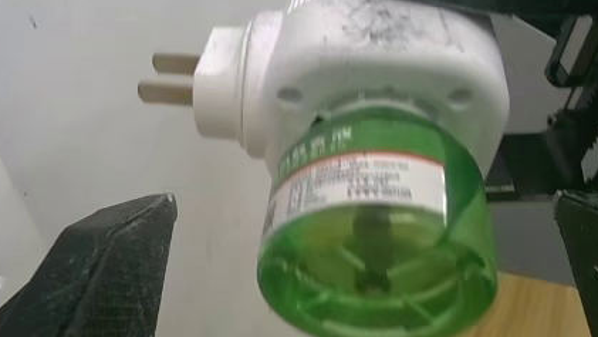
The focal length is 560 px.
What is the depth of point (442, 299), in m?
0.098
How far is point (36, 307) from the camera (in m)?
0.064
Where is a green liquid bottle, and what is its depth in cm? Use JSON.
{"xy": [378, 250], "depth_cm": 9.3}
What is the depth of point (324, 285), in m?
0.099
